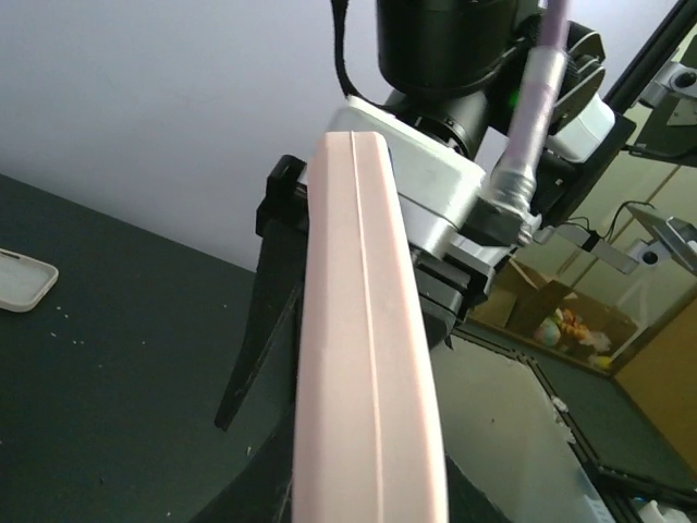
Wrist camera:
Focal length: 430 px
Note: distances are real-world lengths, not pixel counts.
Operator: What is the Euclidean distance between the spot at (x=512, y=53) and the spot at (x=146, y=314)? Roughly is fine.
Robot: 19 inches
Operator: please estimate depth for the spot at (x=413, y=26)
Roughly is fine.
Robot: 6 inches
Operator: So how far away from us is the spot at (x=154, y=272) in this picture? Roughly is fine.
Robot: 23 inches
